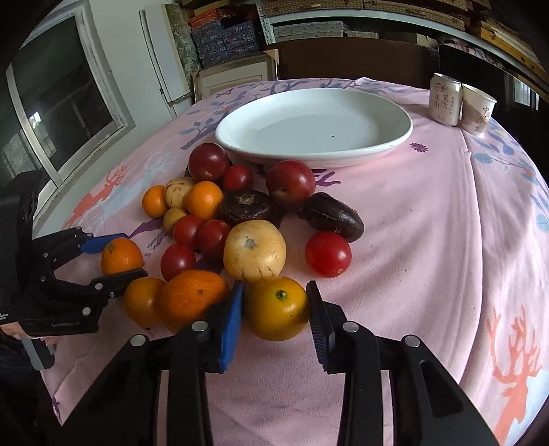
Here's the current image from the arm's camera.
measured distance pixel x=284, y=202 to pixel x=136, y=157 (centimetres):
38
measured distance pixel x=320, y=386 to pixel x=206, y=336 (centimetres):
7
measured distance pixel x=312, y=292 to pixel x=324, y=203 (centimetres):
6
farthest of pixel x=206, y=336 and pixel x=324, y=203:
pixel x=324, y=203
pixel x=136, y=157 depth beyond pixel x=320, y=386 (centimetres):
26
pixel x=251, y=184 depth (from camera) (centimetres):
20
